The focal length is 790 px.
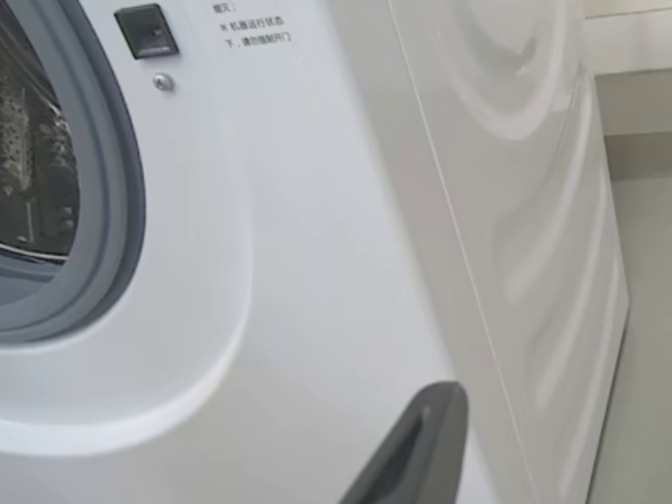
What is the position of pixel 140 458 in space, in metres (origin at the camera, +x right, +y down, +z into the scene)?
(-0.116, 0.128, 0.553)

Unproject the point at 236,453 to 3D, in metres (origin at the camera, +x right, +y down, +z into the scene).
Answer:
(-0.056, 0.120, 0.515)

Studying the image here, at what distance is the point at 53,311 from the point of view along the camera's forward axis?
1.715ft

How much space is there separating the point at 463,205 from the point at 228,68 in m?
0.137

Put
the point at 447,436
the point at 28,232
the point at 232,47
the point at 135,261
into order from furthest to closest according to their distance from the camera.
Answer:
the point at 28,232, the point at 135,261, the point at 232,47, the point at 447,436

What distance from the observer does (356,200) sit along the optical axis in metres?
0.371

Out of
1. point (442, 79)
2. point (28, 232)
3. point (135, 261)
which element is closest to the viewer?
point (442, 79)

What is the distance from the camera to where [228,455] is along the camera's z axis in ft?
1.700

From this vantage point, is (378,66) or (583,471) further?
(583,471)

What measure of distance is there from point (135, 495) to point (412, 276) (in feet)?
0.962

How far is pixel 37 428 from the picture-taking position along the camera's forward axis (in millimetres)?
595

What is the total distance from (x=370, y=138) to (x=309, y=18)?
2.12 inches

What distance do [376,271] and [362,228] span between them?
24 mm

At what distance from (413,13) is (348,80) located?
0.217 feet

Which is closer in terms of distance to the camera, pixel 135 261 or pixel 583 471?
pixel 135 261

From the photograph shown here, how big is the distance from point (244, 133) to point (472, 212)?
0.429 ft

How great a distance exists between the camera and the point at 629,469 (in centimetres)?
65.0

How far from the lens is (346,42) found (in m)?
0.339

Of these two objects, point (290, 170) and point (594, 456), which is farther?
point (594, 456)

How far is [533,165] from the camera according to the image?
0.537 meters

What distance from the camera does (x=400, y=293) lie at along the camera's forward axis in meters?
0.390

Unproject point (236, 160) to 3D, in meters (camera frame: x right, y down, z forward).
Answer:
(-0.041, -0.041, 0.389)

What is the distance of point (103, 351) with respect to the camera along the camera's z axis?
20.92 inches
